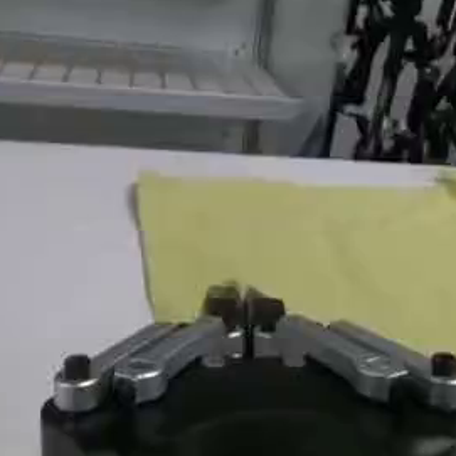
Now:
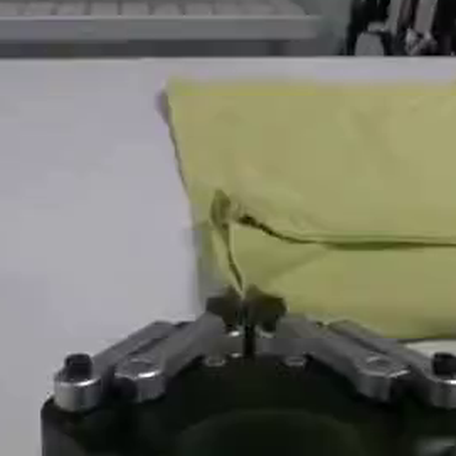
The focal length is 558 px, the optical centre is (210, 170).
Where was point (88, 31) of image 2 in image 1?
[65, 97]
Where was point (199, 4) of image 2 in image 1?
[179, 77]
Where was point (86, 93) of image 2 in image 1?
[56, 186]
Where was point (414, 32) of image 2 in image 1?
[390, 119]
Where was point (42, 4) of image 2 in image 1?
[21, 64]
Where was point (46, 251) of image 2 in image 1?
out of view
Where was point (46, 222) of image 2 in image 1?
out of view
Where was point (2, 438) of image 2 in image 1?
out of view
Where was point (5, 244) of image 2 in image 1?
out of view
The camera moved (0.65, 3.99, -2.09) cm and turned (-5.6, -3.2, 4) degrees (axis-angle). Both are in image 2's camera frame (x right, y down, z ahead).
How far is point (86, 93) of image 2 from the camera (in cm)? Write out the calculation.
Match in image 1: (56, 186)
Lens distortion: small
Without the rotation = (56, 186) rotated by (5.6, 3.2, -4) degrees = (88, 141)
Shift in y = 141 − 93 = 48 px
Pixels from centre = 141 − 170 = -29 px
Depth = (focal length × move down − pixels from centre × move ahead) ÷ shift = (558 × 3.99 − (-29) × (-2.09)) ÷ 48 = (2226.42 − 60.61) ÷ 48 = 2165.81 ÷ 48 = 45.1 cm
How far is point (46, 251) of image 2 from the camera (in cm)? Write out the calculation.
Match in image 1: out of view, so can't triangulate
Depth by eye ≈ 26.5 cm
